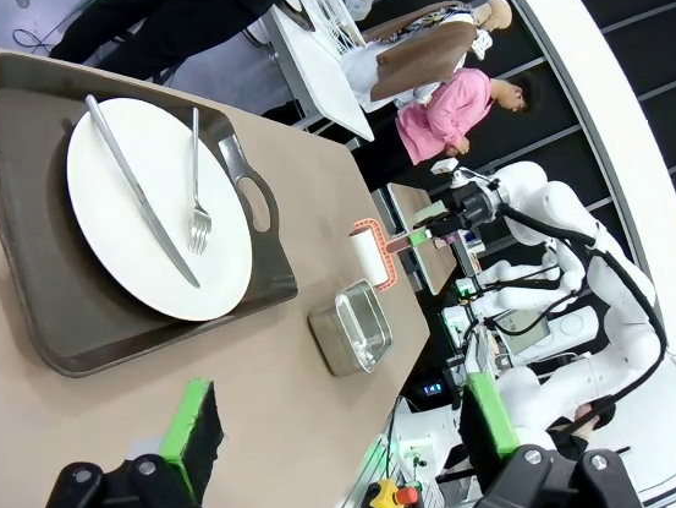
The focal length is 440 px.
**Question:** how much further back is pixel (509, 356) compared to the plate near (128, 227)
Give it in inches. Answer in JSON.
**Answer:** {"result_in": 107.2}

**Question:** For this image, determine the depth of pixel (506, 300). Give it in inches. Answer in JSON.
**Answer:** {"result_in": 82.3}

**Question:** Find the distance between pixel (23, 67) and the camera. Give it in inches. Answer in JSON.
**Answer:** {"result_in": 12.2}

